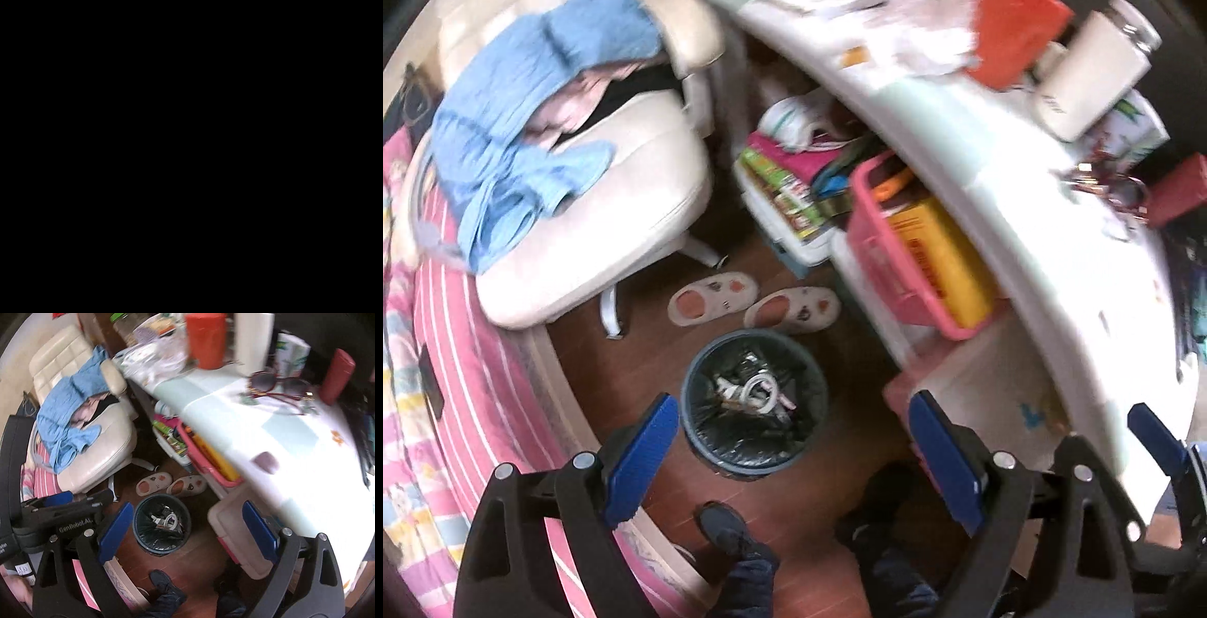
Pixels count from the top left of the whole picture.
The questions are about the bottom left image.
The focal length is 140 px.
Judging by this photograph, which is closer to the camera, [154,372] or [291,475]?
[291,475]

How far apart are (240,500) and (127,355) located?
52.6 cm

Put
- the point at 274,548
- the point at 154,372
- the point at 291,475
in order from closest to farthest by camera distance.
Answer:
the point at 274,548
the point at 291,475
the point at 154,372

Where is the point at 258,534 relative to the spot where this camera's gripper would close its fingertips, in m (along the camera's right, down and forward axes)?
(0.046, 0.011, -0.048)

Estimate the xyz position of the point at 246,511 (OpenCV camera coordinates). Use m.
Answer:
(0.046, 0.038, 0.104)

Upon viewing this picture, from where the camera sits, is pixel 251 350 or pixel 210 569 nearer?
pixel 251 350

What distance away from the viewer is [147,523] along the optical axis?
0.689m

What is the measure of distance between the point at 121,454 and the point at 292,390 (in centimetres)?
60.0

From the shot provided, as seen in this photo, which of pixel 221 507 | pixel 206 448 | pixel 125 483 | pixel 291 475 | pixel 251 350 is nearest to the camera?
pixel 291 475

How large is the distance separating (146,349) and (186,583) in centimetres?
114.7

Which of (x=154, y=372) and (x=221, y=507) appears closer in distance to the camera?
(x=154, y=372)

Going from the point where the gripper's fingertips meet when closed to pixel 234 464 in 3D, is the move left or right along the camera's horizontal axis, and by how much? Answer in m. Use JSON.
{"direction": "right", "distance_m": 0.063}

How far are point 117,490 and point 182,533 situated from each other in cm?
61.5

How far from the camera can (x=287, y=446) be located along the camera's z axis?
18.7 cm

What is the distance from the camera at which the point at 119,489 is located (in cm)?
97.7

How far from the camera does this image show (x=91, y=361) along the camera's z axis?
1.699 feet

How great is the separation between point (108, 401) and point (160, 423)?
0.324 meters

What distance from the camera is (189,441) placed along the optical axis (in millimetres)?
423

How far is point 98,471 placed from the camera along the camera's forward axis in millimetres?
527

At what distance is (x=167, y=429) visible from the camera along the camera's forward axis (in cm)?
71.4

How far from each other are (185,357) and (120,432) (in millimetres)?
431

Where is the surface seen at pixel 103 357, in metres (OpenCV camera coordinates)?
(-0.443, -0.557, 0.511)

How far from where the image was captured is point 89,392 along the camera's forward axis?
554 millimetres

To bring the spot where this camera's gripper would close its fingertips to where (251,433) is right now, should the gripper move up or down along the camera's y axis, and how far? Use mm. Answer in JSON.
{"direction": "up", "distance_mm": 83}

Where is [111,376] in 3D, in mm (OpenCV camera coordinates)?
(-293, -331, 422)

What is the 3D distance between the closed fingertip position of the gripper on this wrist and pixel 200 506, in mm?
782

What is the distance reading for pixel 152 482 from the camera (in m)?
0.904
